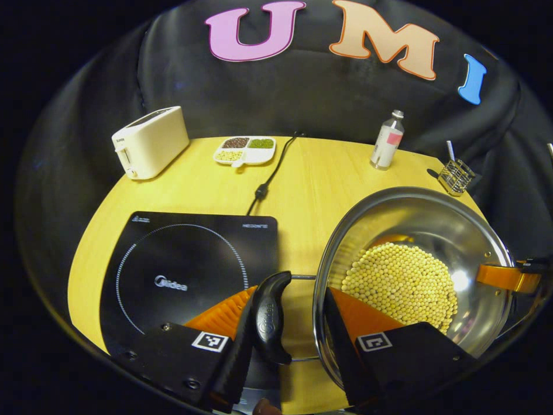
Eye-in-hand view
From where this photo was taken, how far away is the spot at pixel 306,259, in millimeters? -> 264 millimeters
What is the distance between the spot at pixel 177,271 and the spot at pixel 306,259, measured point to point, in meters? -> 0.18 meters
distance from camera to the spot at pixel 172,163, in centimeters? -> 47 centimeters
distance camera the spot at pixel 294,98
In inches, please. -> 18 inches
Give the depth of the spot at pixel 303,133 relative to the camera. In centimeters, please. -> 55 centimeters
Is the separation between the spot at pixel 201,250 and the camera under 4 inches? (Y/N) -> N
